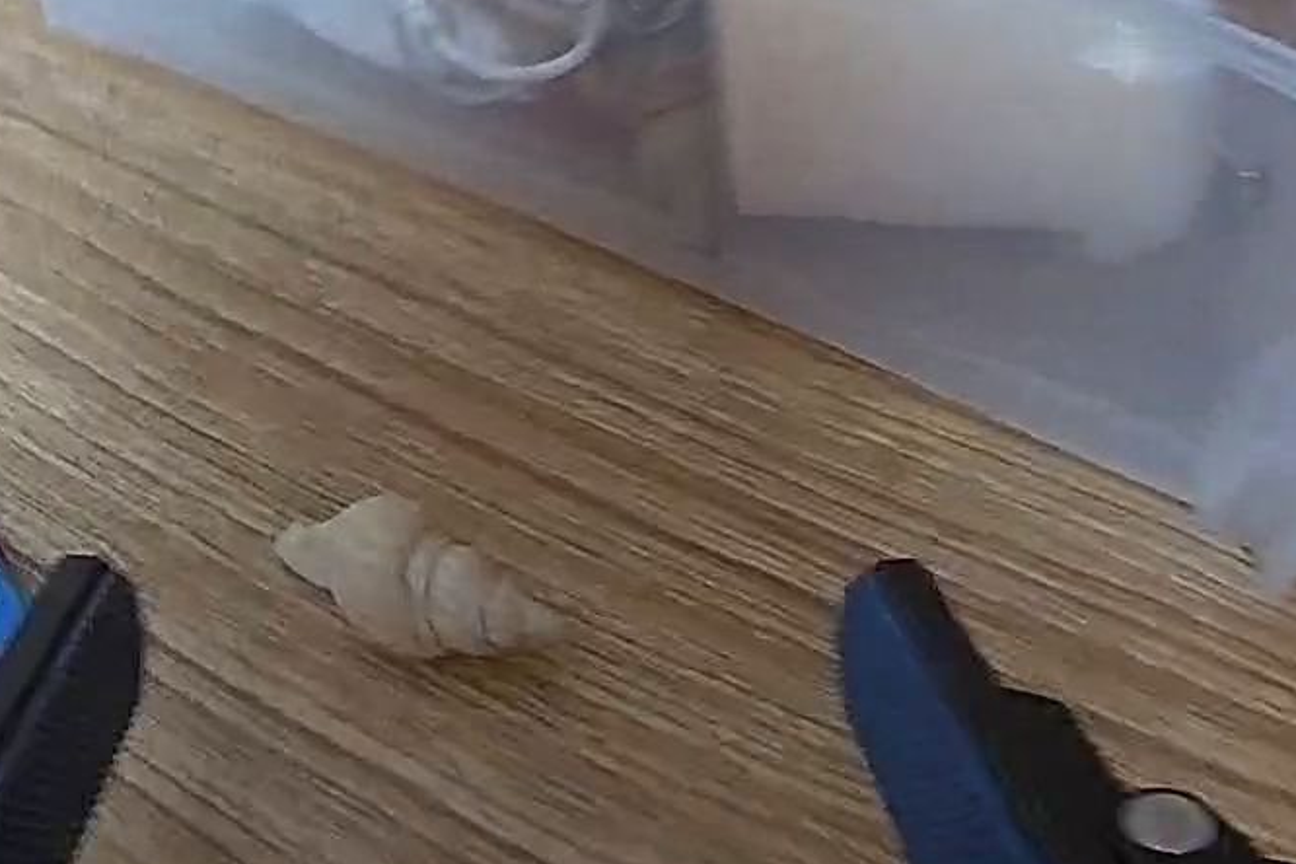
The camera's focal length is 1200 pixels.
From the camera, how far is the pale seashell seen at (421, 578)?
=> 14.8 centimetres.
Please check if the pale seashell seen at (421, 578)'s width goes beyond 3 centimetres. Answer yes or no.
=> No.
